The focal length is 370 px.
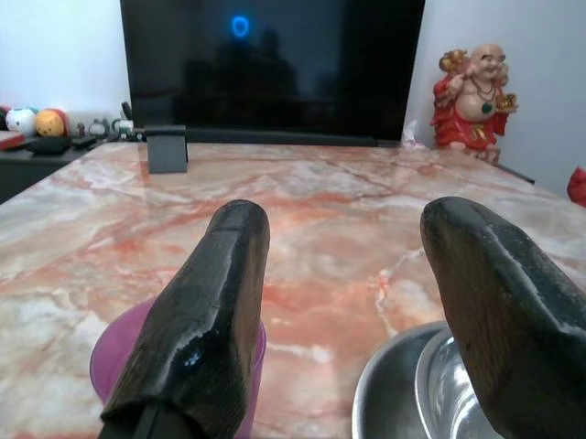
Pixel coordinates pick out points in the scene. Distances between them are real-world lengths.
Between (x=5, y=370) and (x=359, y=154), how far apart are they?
2.472ft

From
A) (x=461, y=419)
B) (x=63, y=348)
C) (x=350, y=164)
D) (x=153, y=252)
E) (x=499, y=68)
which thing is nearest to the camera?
(x=461, y=419)

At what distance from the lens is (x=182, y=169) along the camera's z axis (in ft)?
2.165

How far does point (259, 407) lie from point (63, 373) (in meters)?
0.136

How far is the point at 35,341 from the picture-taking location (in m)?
0.275

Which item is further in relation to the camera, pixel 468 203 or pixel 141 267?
pixel 141 267

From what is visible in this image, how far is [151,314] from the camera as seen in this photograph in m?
0.061

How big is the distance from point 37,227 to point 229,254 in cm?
47.4

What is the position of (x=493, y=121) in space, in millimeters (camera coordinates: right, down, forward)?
(811, -388, 1484)

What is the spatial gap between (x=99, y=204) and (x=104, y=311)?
0.821ft

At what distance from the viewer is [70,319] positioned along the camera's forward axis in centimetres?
29.9

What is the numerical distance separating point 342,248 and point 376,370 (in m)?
0.216

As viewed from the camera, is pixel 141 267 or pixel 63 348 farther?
pixel 141 267

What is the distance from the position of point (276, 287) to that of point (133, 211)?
25.6cm

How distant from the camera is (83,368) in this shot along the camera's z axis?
10.05 inches

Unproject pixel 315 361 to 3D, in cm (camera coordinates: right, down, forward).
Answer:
(1.6, 10.6, 27.0)

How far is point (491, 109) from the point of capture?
143.0cm

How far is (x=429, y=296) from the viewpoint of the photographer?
0.351 m

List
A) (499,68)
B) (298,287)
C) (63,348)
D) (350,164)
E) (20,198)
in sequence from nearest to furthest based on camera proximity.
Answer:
(63,348)
(298,287)
(20,198)
(350,164)
(499,68)

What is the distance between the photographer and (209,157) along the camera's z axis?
2.498ft

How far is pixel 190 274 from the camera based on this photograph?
65 mm

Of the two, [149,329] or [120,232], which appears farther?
[120,232]

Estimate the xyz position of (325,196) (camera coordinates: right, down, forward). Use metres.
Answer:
(0.051, -0.033, 0.587)
